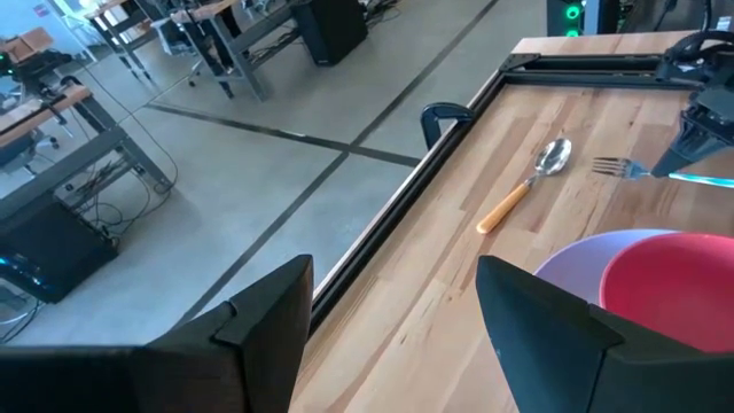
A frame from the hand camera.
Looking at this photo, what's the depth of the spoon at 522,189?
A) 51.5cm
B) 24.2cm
A) 51.5cm

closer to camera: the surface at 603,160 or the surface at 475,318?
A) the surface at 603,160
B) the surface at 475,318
B) the surface at 475,318

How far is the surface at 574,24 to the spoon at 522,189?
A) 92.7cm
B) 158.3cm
B) 158.3cm

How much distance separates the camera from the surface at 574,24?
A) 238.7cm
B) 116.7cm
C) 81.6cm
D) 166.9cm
D) 166.9cm

